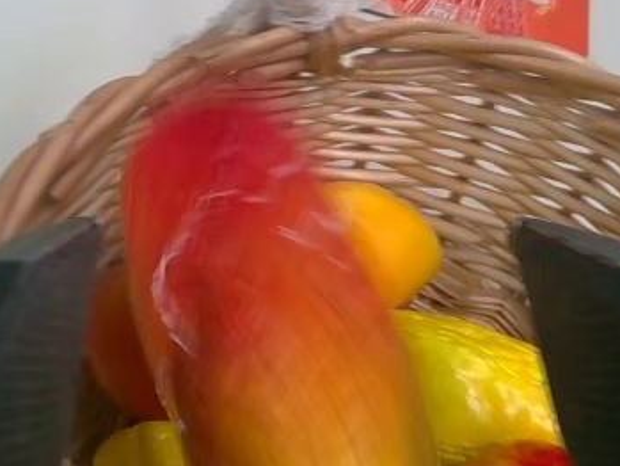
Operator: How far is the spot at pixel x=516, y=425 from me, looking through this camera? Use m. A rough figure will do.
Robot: 0.17m
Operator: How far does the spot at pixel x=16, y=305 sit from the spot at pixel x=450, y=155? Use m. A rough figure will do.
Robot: 0.18m
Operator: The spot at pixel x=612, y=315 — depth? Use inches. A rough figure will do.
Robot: 3in
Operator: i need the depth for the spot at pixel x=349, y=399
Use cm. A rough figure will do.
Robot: 11cm
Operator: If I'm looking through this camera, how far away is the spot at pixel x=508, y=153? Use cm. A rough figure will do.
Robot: 23cm
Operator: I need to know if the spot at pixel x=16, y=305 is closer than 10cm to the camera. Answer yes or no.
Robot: yes
